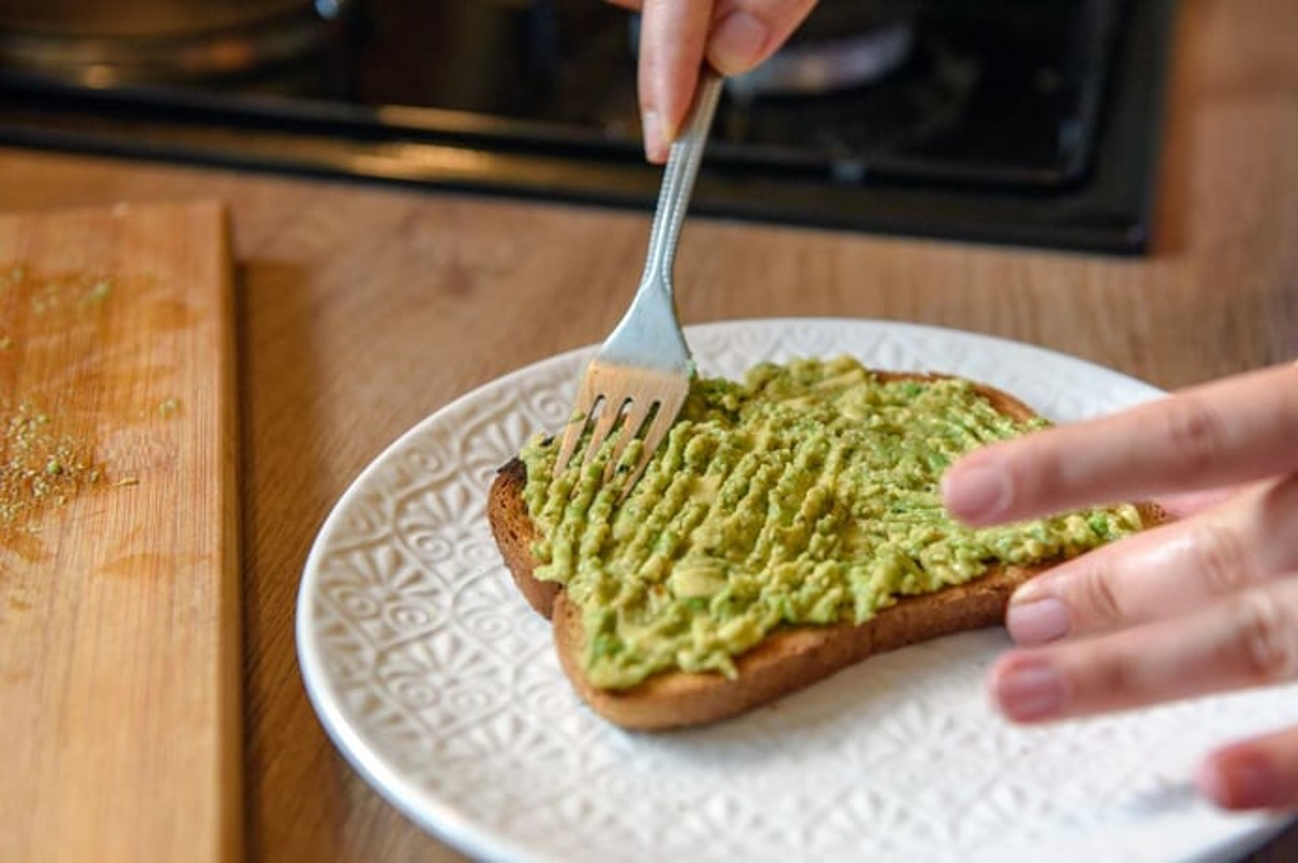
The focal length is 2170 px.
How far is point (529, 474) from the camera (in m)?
0.45
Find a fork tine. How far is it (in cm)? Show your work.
Location: (656, 435)
Opposite edges: (622, 497), (680, 390)
Size in the image = √((680 - 622)² + (497 - 390)²) = 122 px
True size ≈ 2.5 cm
Depth = focal length × true size / size in the image = 2170 × 2.5 / 122 = 44.5 cm
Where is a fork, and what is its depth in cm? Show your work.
Location: (649, 324)
Opposite edges: (607, 482), (712, 73)
Size in the image = √((712 - 607)² + (482 - 73)²) = 422 px
True size ≈ 9.0 cm
Depth = focal length × true size / size in the image = 2170 × 9.0 / 422 = 46.3 cm
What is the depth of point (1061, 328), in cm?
55.5
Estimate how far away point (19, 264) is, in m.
0.54
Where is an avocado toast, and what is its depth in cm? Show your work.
Location: (770, 538)
Opposite edges: (529, 594), (1152, 510)
Size in the image = √((1152 - 529)² + (594 - 510)²) = 629 px
True size ≈ 12.3 cm
Depth = focal length × true size / size in the image = 2170 × 12.3 / 629 = 42.4 cm
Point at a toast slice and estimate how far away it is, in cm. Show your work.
Location: (780, 648)
Opposite edges: (555, 637), (1162, 519)
Size in the image = √((1162 - 555)² + (637 - 519)²) = 618 px
True size ≈ 11.7 cm
Depth = focal length × true size / size in the image = 2170 × 11.7 / 618 = 41.1 cm
